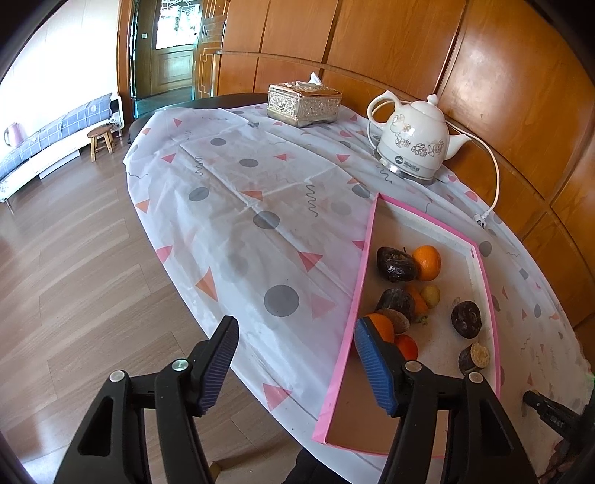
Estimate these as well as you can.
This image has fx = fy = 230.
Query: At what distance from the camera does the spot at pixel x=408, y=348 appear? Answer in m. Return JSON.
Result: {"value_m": 0.160}
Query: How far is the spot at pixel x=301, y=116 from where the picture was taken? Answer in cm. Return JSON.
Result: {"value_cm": 46.3}
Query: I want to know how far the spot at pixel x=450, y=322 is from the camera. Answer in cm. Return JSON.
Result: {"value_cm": 21.3}
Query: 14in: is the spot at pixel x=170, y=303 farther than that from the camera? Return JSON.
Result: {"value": true}
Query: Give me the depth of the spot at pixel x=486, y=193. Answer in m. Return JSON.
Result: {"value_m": 0.403}
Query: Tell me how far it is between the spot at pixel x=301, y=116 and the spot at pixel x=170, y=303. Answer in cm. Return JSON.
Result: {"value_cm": 70.9}
